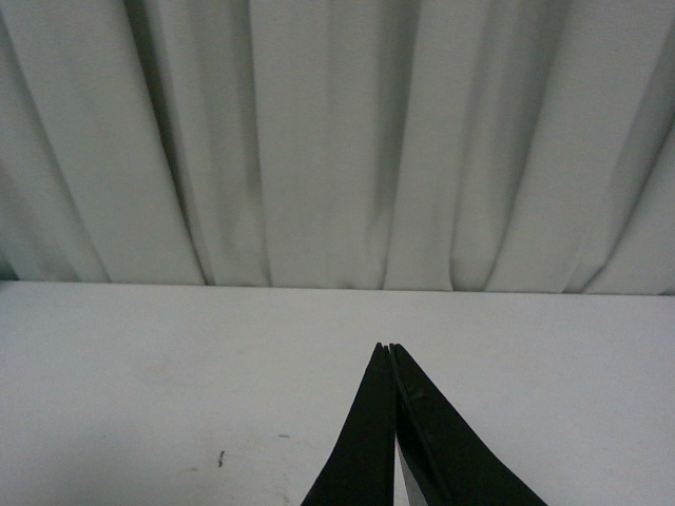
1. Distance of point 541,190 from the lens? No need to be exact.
Somewhere near 42 centimeters.
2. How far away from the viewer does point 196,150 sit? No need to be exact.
Depth: 42 centimeters.
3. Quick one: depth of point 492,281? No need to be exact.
Roughly 52 centimeters from the viewpoint.
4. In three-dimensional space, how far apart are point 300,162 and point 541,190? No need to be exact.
Roughly 24 centimeters in a straight line.
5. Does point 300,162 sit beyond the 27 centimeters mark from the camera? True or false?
True.
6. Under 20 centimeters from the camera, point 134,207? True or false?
False.
